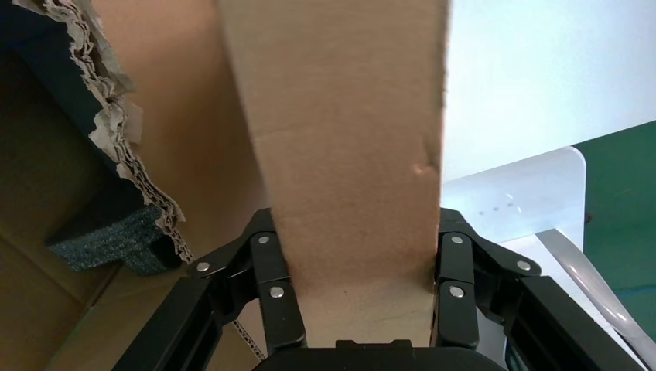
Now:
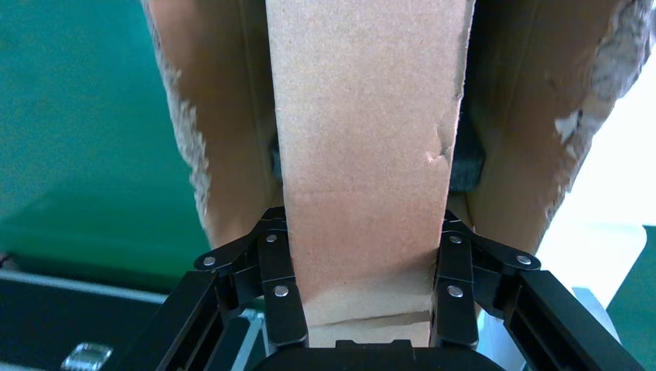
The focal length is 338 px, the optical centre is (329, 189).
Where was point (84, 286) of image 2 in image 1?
out of view
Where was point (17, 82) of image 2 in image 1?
out of view
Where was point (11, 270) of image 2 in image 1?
out of view
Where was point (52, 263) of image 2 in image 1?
out of view
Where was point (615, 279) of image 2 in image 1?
[573, 210]
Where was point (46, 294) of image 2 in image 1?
out of view
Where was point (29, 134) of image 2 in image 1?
out of view
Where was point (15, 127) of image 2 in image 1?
out of view
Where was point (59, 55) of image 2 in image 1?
out of view
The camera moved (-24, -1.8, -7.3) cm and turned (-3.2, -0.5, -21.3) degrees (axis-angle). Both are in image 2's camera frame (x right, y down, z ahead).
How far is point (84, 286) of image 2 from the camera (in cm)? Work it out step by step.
Match in image 1: out of view, so can't triangulate
Estimated depth ≈ 187.9 cm
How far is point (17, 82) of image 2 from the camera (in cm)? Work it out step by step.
Match in image 1: out of view, so can't triangulate
Estimated depth ≈ 144.6 cm
